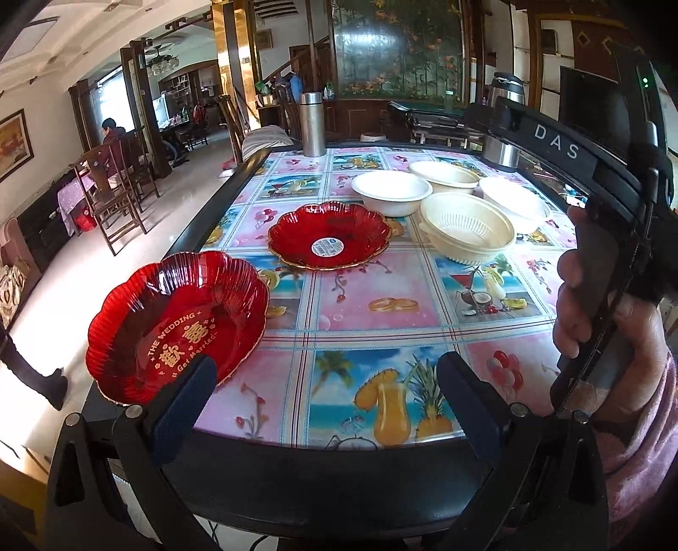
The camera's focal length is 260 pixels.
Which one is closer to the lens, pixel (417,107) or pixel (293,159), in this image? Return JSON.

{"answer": "pixel (293,159)"}

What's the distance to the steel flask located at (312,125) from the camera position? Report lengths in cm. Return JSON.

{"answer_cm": 62.0}

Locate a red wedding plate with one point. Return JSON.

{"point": [178, 321]}

